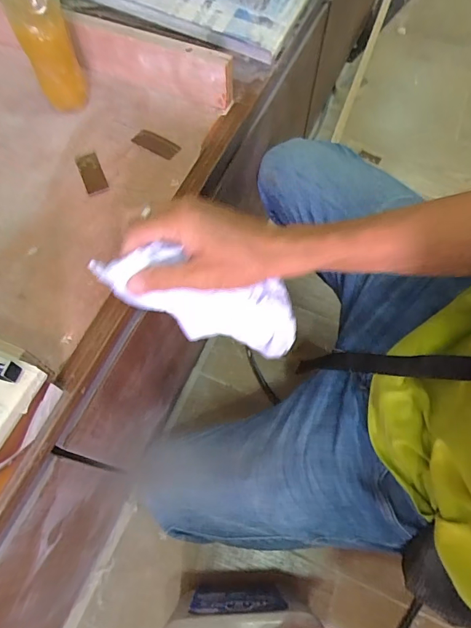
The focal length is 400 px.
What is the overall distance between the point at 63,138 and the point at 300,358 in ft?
1.712

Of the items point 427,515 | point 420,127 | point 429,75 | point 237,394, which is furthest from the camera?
point 429,75

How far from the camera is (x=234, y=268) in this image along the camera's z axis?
0.306 m

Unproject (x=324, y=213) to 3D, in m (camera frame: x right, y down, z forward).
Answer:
(0.117, -0.132, 0.522)

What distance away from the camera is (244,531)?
0.476 m

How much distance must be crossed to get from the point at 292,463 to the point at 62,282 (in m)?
0.307

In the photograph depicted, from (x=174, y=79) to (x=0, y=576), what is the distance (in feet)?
1.692

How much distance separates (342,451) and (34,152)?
1.550 feet

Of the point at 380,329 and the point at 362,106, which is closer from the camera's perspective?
the point at 380,329

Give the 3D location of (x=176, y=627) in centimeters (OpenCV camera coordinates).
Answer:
(-6.1, 32.5, 41.1)

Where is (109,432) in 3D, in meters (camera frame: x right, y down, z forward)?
(-0.134, 0.126, 0.422)

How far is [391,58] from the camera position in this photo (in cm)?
117.4

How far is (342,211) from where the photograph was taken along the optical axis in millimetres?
513

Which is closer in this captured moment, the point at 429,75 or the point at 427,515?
the point at 427,515

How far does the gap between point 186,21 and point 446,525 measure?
601 millimetres

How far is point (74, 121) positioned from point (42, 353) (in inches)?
11.05

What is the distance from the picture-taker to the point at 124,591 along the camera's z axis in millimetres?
595

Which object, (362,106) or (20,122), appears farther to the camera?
(362,106)

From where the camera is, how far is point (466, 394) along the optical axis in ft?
1.184

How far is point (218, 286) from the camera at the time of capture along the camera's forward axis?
0.314 m

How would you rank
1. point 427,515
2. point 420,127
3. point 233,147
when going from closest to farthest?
point 427,515
point 233,147
point 420,127

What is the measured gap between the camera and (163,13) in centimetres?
49.4

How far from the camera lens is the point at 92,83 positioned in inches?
19.10
